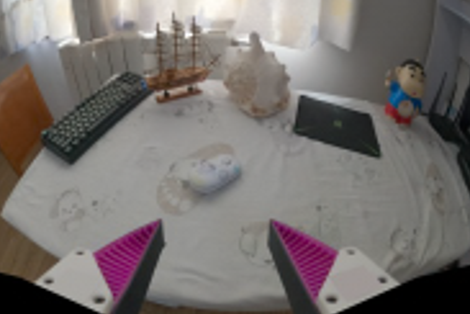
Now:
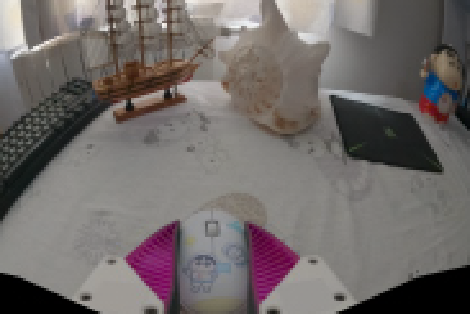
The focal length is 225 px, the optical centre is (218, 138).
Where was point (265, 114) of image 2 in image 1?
[246, 104]
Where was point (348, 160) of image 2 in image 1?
[293, 135]
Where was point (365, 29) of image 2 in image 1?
[345, 45]
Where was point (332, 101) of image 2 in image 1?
[300, 99]
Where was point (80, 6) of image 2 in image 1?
[123, 11]
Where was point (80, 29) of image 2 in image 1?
[123, 30]
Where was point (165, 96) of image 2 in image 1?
[189, 89]
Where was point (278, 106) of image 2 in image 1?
[254, 100]
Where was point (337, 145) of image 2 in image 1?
[289, 126]
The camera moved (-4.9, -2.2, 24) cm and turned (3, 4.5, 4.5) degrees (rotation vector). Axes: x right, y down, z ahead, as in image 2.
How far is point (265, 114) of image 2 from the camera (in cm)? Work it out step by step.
In image 1: (246, 104)
Lens distortion: small
Without the rotation = (246, 104) rotated by (-3, -4.5, -4.5) degrees = (226, 115)
Parallax in x = 226 - 265 = -39 px
Pixels from centre = 226 - 218 = 8 px
Depth = (focal length · move right - pixels from centre · move ahead) / parallax = (225 · (-4.9) - 8 · 24) / (-39) = (-1102.5 - 192) / (-39) = -1294.5 / (-39) = 33.2 cm
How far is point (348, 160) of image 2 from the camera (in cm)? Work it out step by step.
In image 1: (293, 135)
Lens distortion: too large to triangulate
Depth by eye ≈ 28.0 cm
